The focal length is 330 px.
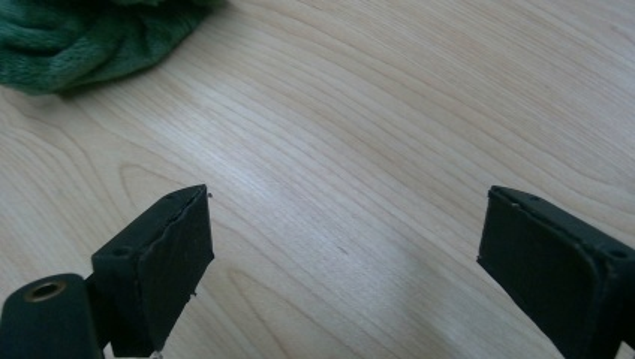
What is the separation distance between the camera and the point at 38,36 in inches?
5.04

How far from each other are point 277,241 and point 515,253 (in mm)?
81

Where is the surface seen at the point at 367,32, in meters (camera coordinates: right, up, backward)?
(0.027, 0.079, -0.175)

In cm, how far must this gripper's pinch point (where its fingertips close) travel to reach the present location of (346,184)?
2.7

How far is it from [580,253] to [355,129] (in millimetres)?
101

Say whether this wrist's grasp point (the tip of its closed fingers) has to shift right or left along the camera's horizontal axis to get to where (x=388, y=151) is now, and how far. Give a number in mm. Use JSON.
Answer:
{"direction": "right", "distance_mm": 23}

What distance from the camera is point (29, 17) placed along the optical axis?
126 mm

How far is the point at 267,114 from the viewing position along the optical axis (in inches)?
5.99

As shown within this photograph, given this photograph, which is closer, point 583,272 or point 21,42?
point 583,272

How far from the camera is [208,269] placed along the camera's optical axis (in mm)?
123

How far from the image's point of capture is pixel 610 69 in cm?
16.7

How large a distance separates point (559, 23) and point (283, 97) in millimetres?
161

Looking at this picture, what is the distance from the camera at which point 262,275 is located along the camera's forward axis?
12.2 cm

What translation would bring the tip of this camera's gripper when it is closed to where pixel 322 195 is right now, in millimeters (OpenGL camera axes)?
(-6, 0, -24)

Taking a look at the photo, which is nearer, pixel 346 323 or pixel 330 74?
pixel 346 323

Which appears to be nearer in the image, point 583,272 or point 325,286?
point 583,272

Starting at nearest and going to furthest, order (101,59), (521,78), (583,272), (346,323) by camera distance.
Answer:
(583,272) < (346,323) < (101,59) < (521,78)

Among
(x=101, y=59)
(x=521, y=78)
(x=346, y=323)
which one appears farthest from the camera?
(x=521, y=78)

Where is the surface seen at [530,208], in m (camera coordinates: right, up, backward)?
(0.050, -0.007, -0.075)

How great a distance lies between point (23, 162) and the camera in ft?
0.459

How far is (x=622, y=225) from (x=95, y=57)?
0.759ft

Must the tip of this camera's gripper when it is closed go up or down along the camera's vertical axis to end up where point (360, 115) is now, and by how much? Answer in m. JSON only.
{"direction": "up", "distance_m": 0.036}

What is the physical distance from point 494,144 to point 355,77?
7.2cm

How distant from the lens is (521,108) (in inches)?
6.14

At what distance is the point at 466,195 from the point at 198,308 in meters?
0.115

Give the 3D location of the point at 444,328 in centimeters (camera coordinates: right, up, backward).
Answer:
(4.5, -5.4, -11.6)

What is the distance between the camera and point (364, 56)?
16.8 cm
